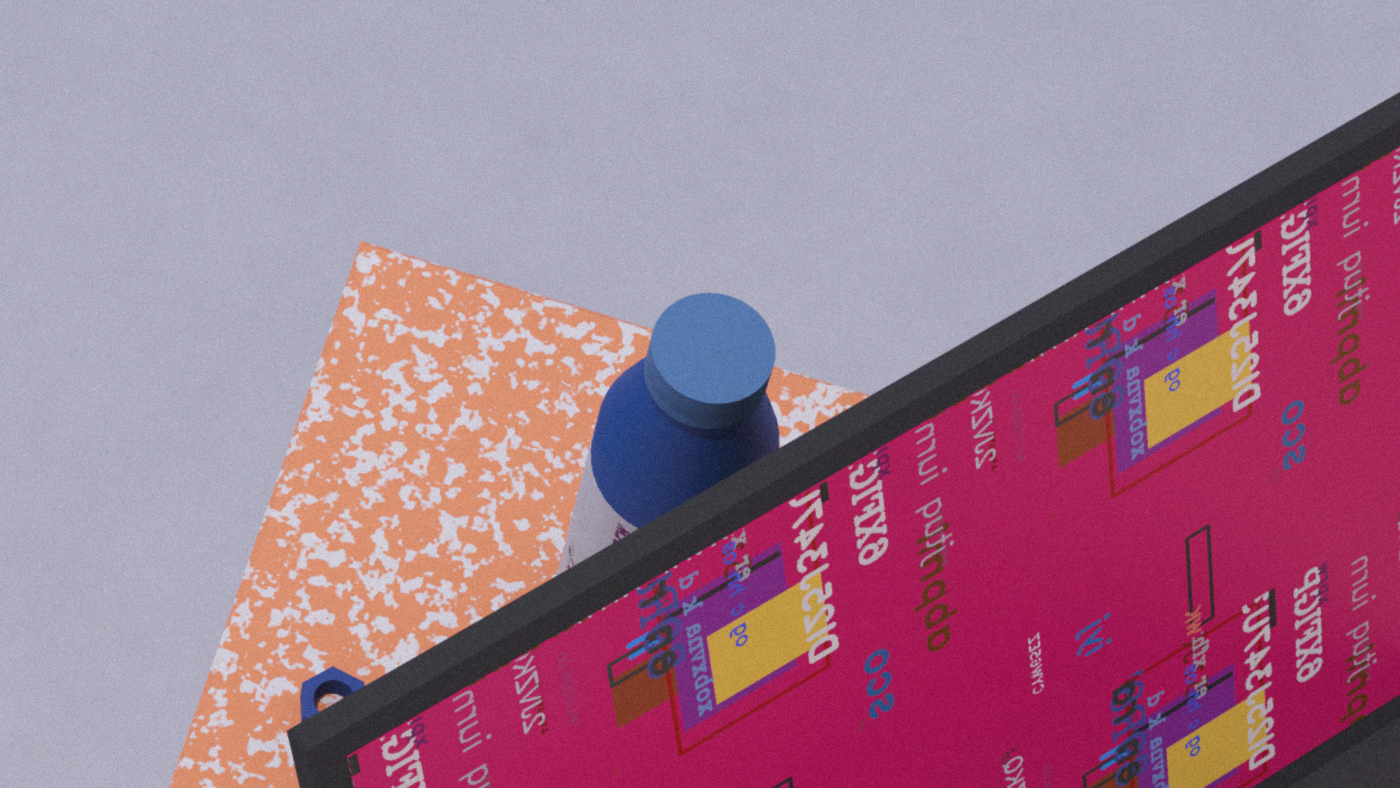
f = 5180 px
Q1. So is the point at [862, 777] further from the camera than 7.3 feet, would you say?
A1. no

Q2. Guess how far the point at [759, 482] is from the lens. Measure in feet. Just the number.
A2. 3.8

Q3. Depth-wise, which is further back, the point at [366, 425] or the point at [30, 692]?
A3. point at [30, 692]

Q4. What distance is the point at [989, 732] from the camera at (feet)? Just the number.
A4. 4.1

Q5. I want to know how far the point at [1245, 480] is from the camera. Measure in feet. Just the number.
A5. 4.1

